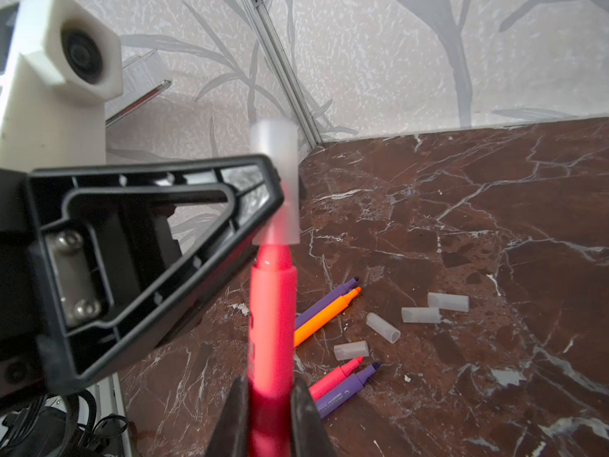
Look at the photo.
**Question:** what is distance of the spot at pixel 12,216 to the camera
Roughly is fine. Tell me briefly.
**Answer:** Depth: 7 cm.

**Question:** what is distance of the spot at pixel 462,205 to the camera
Roughly is fine. Tell me briefly.
**Answer:** Depth: 41 cm.

**Question:** what is distance of the spot at pixel 521,322 to the camera
Roughly is fine. Tell me briefly.
**Answer:** Depth: 29 cm.

**Question:** what is distance of the spot at pixel 477,407 to the camera
Roughly is fine. Tell me briefly.
**Answer:** Depth: 25 cm.

**Question:** what is distance of the spot at pixel 426,244 to the camera
Roughly is fine. Tell me briefly.
**Answer:** Depth: 39 cm.

**Question:** what is distance of the spot at pixel 575,244 to the camera
Roughly is fine. Tell me briefly.
**Answer:** Depth: 32 cm.

**Question:** Where along the depth axis is the spot at pixel 499,252, counting from the camera? Roughly is fine. Tell me briefly.
**Answer:** Around 34 cm.

**Question:** What's the length of the vector from the spot at pixel 575,244 to the spot at pixel 462,205? Roughly is fine. Tell me briefly.
**Answer:** I'd say 12 cm.

